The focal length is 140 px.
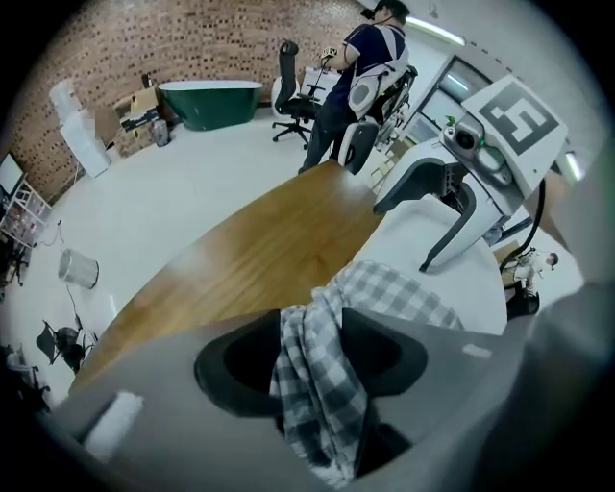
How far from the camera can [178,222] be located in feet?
2.937

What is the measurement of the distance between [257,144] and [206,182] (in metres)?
0.789

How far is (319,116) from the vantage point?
32.50 inches

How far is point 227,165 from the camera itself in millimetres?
1247

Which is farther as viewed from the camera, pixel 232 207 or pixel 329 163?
pixel 232 207

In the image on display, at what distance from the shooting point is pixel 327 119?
31.25 inches

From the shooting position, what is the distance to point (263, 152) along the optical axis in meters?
1.466

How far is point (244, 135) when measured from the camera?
4.982ft

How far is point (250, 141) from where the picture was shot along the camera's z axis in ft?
4.883

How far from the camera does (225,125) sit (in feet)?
4.874

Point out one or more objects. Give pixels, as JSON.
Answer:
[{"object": "pillowcase", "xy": [313, 384]}]

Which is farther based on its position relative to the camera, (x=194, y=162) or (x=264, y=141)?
(x=264, y=141)

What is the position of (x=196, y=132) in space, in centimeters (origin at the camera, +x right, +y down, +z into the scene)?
(-152.9, -142.2, 132.8)

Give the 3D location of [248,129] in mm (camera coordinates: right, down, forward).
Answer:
(-874, -1506, 1590)

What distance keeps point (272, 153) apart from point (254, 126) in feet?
2.373

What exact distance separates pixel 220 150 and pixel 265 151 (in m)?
0.517

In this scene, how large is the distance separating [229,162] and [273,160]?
46.7 centimetres
